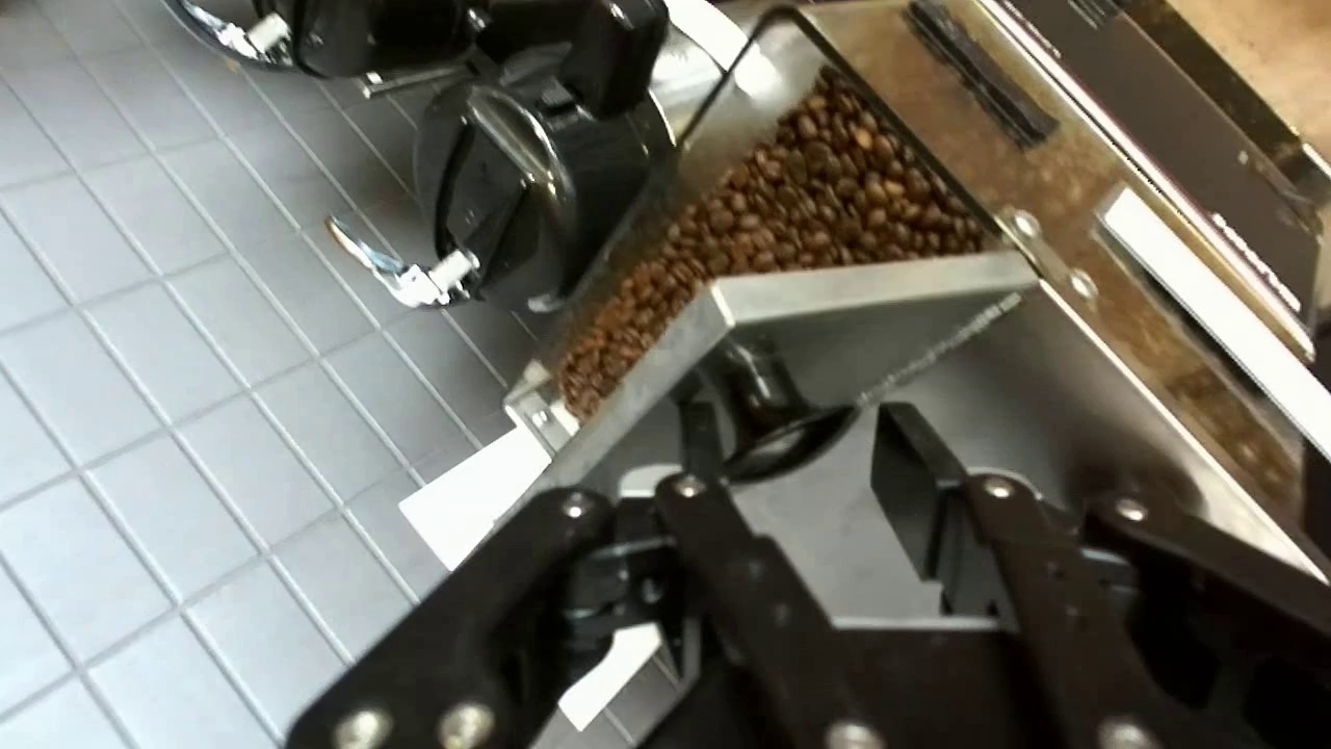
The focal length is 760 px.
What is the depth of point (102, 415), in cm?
42.5
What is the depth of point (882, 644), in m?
0.092
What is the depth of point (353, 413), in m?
0.492
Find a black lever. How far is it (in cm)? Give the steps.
Pixel: (603, 71)
Edge pixels: (574, 41), (652, 67)
Size in the image = sqrt((652 - 574)**2 + (67 - 41)**2) = 82 px
Real size ~ 4.0 cm
Depth = focal length * real size / size in the image = 760 * 4.0 / 82 = 37.1 cm
